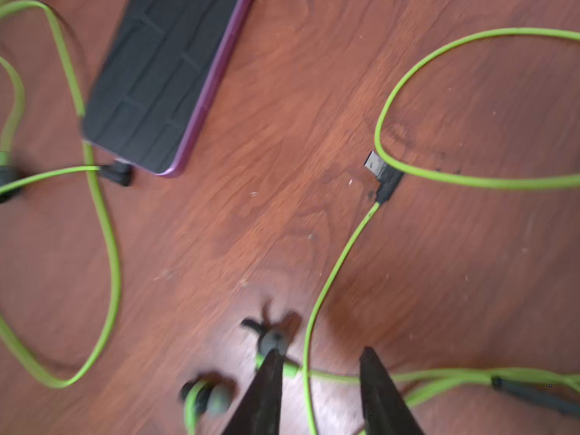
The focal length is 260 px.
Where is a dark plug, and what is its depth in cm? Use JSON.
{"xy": [119, 174], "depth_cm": 14.2}
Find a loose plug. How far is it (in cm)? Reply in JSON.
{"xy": [384, 177], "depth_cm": 12.3}
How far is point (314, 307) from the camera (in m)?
0.12
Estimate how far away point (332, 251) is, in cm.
12.6
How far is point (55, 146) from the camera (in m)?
0.15
